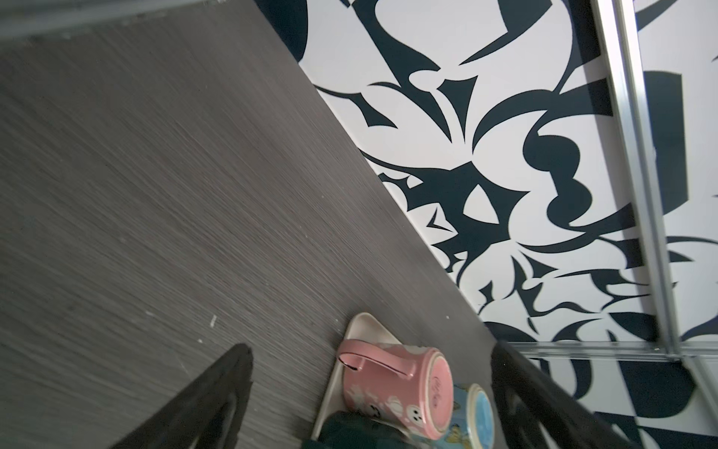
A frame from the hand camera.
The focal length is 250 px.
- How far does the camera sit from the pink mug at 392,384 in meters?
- Approx. 0.291 m.
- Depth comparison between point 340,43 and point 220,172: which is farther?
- Point 340,43.
